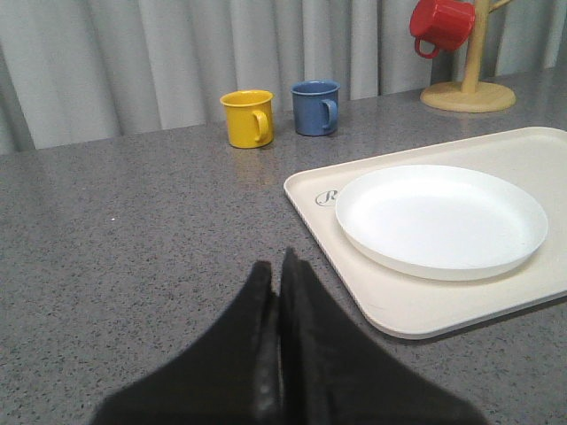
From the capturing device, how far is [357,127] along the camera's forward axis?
0.69m

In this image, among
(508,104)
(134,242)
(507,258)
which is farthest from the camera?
(508,104)

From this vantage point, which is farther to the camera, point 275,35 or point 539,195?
point 275,35

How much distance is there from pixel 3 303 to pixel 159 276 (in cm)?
12.8

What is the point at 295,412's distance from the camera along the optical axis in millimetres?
81

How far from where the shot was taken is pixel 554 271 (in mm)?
348

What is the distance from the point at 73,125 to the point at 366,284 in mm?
563

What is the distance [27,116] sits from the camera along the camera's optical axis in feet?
2.22

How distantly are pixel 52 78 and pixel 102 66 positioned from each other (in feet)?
0.24

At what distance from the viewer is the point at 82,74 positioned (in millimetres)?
668

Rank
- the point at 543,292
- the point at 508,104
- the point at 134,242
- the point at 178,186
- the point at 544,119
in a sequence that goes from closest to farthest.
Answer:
1. the point at 543,292
2. the point at 134,242
3. the point at 178,186
4. the point at 544,119
5. the point at 508,104

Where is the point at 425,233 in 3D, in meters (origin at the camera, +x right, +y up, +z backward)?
(0.131, -0.038, -0.404)

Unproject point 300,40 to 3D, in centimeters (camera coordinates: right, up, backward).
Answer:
(2.9, 26.5, -75.8)

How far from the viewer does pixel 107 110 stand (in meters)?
0.70

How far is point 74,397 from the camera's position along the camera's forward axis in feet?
0.92

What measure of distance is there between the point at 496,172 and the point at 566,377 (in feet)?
0.95

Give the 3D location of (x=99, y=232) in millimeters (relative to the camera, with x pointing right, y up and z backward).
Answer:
(-193, -41, -456)

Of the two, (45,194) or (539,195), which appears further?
(45,194)

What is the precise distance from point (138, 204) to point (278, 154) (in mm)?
203

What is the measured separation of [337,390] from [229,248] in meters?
0.36

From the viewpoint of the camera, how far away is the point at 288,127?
710mm

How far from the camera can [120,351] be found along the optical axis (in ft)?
1.02
